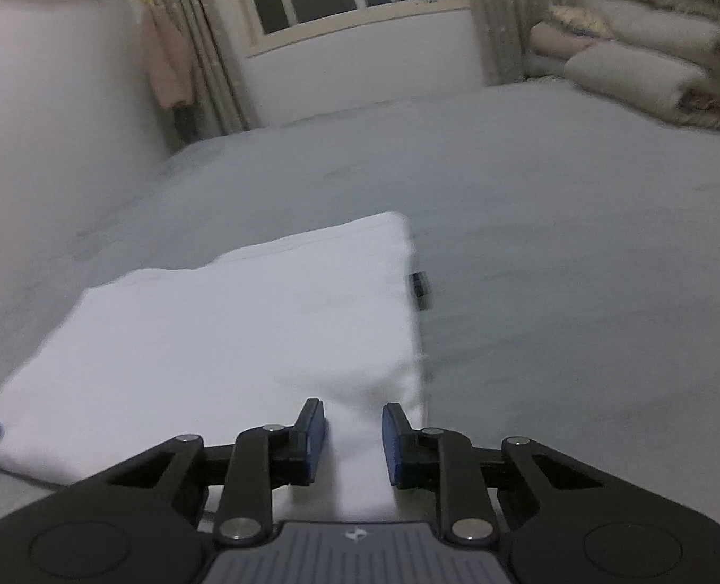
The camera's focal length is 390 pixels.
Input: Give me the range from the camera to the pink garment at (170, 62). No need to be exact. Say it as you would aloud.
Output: One hundred seventy-nine centimetres.
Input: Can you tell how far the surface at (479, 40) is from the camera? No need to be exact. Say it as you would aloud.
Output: One hundred ninety-four centimetres.
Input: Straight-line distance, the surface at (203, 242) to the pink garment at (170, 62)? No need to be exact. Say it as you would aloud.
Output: Two hundred nine centimetres.
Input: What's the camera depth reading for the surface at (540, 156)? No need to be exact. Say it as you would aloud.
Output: Forty-three centimetres.
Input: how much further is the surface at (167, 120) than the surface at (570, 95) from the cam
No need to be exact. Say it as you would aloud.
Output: One hundred thirty-five centimetres.
